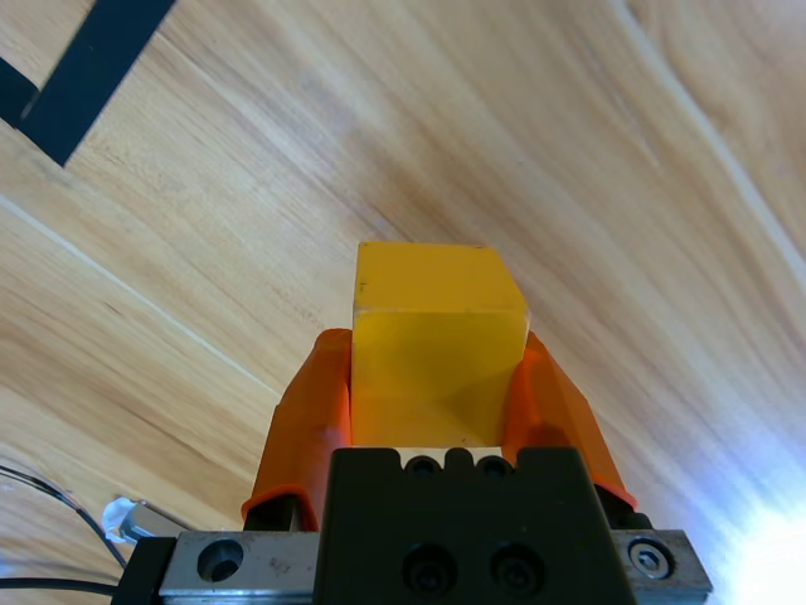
The distance between the lens and the yellow cube is 4.4 in.
The width of the yellow cube is 1.6 in.
